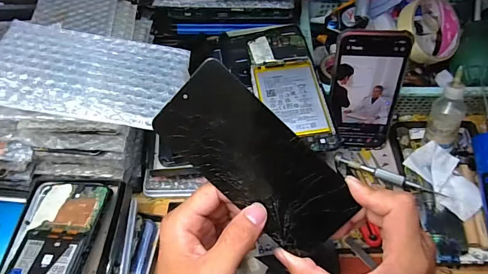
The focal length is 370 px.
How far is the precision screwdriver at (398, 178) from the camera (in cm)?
42.8
